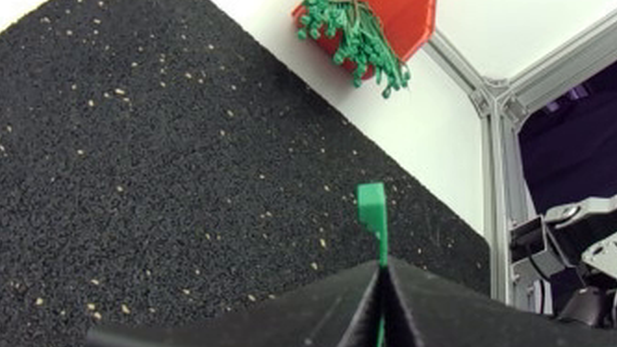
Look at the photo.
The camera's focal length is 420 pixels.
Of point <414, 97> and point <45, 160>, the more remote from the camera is point <414, 97>.
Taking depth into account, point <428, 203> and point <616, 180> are 701mm apart.
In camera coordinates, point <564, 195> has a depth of 933mm.
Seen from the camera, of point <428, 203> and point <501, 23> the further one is point <501, 23>.
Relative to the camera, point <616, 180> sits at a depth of 843mm.
